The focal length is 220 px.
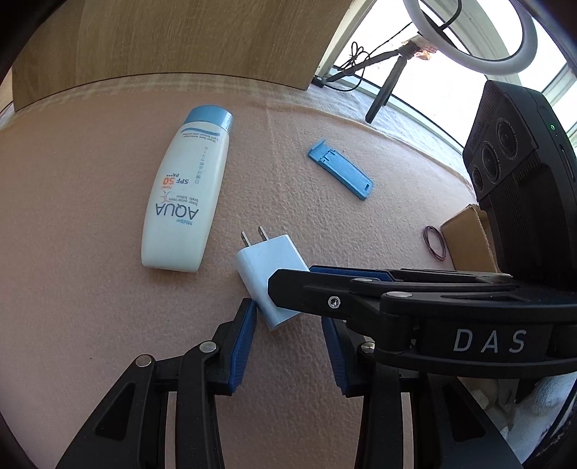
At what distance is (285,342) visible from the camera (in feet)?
0.434

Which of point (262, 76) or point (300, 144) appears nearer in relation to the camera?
point (300, 144)

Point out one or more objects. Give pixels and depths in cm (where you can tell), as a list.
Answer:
- charger [265,263]: 11.9 cm
- cardboard box [465,238]: 23.0 cm
- wooden board [180,43]
- ring light [472,67]
- rubber band [435,247]

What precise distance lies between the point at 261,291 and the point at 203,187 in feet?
0.239

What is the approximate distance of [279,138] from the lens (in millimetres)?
211

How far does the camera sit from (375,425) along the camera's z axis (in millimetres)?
42

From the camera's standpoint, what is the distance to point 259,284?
11.4 centimetres

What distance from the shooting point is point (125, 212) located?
0.404 feet

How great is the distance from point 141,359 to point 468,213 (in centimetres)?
34.6

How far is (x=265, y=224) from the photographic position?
0.162 m

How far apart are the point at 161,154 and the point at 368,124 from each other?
0.319 m

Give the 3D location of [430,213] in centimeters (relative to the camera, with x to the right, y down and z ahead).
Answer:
(20.5, -4.8, 27.5)

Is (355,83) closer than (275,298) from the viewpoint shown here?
No

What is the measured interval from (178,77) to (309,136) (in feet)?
0.668

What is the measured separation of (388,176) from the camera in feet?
0.864

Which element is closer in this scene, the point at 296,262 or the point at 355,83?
the point at 296,262

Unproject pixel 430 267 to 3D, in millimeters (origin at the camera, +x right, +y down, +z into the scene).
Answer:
(165, 25, 223)

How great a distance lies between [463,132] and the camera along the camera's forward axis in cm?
58.2
